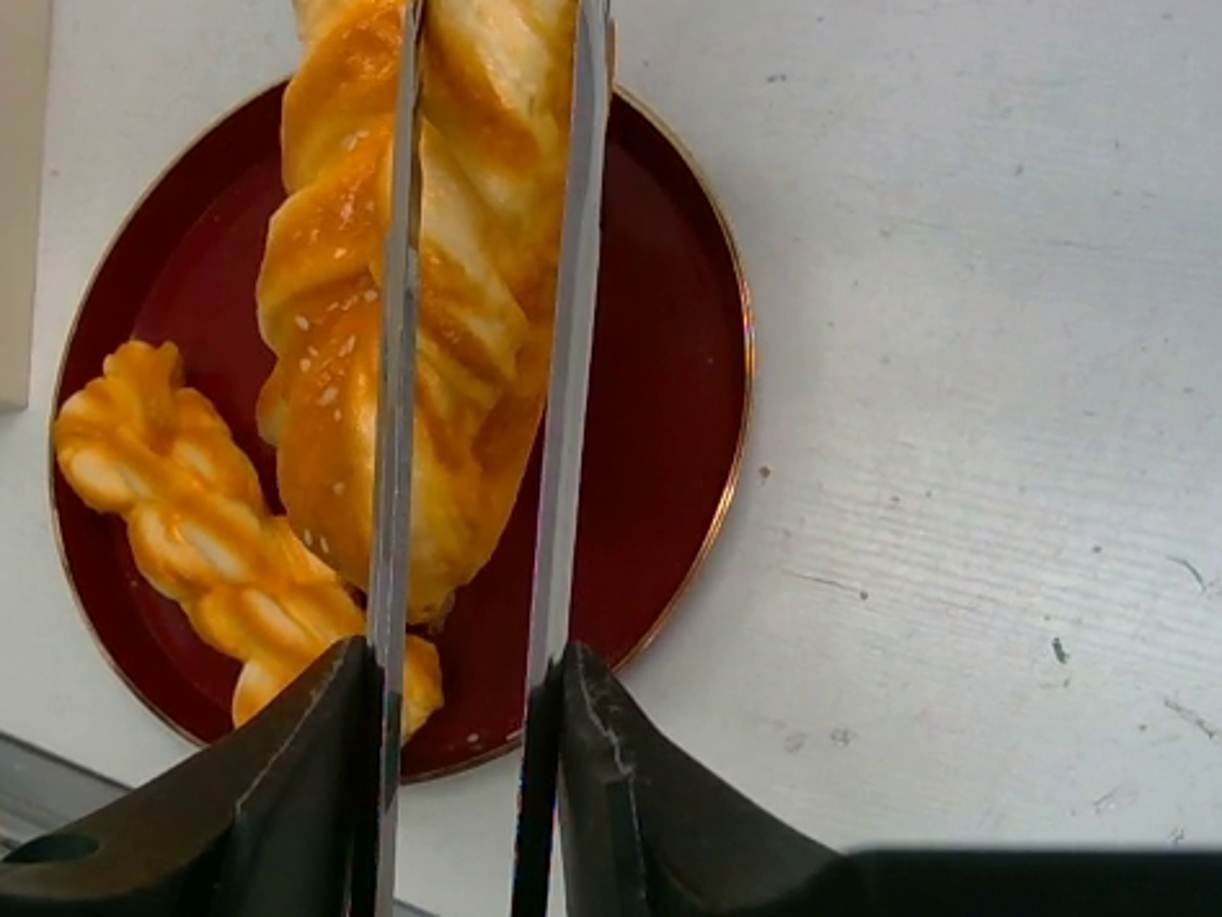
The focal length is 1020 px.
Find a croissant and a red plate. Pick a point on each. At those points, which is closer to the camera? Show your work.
Croissant: pixel (140, 448), depth ≈ 41.3 cm
Red plate: pixel (176, 275), depth ≈ 46.2 cm
Comparison: 41.3 < 46.2
Answer: croissant
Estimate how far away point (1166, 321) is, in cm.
32.5
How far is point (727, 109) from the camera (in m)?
0.389
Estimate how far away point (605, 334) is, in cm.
38.6
